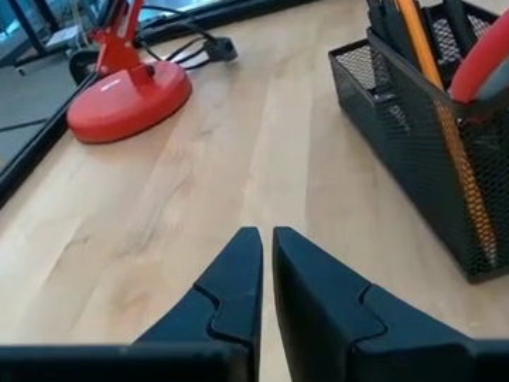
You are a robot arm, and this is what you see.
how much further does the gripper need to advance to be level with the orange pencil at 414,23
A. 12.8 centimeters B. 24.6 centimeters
A
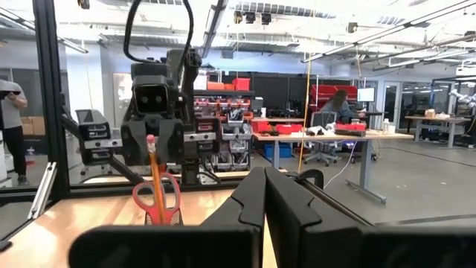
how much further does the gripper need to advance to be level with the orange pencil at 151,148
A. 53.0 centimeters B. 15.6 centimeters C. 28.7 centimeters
B
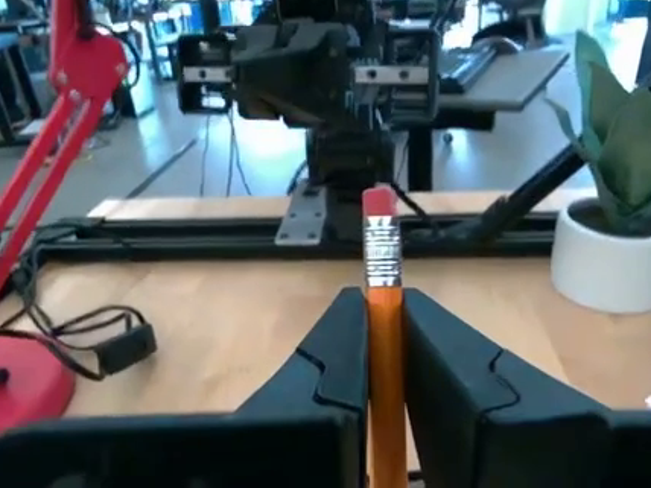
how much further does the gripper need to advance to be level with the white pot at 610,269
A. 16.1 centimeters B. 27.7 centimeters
B
